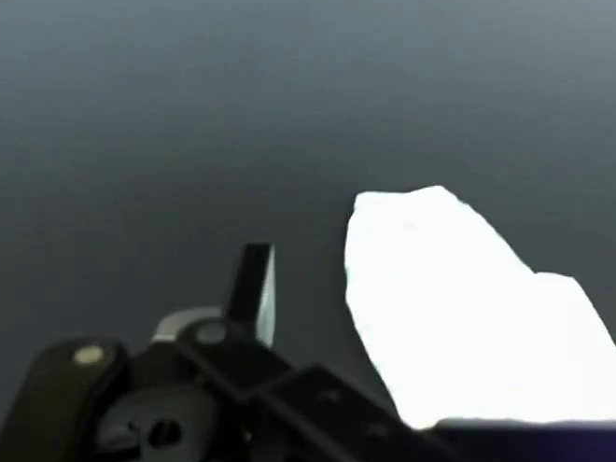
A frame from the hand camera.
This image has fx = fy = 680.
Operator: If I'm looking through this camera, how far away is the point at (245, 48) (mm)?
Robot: 428 mm
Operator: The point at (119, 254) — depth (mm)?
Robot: 472 mm
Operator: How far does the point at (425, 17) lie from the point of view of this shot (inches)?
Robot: 16.6 in
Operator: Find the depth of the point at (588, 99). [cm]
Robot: 43.3 cm
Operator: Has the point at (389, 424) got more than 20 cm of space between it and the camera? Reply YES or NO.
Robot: NO
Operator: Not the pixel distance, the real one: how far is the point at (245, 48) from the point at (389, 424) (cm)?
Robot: 37.1 cm
